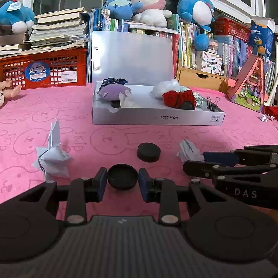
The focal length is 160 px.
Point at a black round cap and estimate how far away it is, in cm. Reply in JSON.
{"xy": [122, 174], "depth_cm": 16.9}
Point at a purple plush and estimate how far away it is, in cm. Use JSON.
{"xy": [114, 92], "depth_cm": 35.4}
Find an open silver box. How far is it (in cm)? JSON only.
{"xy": [157, 116], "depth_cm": 30.1}
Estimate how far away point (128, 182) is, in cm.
16.3
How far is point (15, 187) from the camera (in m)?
0.152
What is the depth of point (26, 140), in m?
0.236
